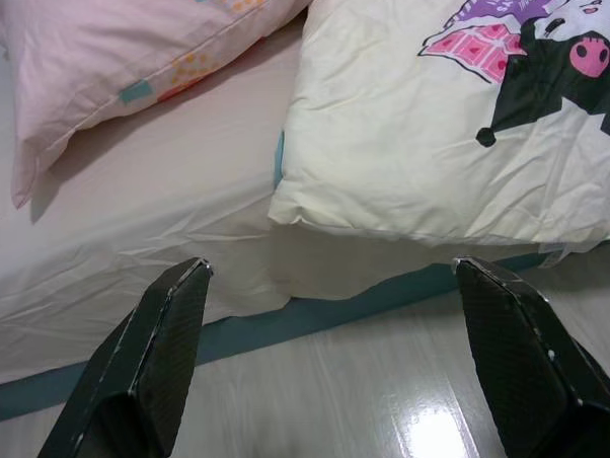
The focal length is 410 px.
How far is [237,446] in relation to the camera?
0.76 m

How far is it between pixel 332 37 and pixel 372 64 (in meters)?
0.06

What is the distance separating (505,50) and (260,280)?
1.259 feet

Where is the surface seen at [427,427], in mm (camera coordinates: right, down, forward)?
(208, 338, 708)

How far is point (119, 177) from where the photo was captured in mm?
509

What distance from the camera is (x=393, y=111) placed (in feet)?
1.28

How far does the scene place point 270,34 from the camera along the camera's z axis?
0.51 m

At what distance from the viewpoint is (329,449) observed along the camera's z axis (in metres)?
0.73

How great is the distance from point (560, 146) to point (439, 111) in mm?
119

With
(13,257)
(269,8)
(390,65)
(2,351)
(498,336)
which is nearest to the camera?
(498,336)

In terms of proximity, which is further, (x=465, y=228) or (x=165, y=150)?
(x=165, y=150)

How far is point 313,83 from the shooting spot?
0.42 m

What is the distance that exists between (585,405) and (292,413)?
30.53 inches

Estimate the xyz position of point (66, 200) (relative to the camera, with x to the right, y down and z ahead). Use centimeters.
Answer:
(-29.8, -3.6, 51.8)

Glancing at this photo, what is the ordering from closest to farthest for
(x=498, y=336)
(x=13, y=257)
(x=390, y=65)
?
(x=498, y=336) → (x=390, y=65) → (x=13, y=257)

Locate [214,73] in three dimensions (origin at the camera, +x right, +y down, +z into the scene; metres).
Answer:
(-0.113, -0.194, 0.517)

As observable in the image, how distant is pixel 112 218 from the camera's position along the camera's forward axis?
49.1 centimetres

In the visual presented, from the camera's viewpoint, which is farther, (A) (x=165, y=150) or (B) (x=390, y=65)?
(A) (x=165, y=150)

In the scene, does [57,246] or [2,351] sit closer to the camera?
[57,246]

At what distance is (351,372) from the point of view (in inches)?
30.49

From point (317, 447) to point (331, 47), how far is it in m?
0.65

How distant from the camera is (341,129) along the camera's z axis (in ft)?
1.28

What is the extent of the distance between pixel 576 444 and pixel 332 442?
2.453 feet
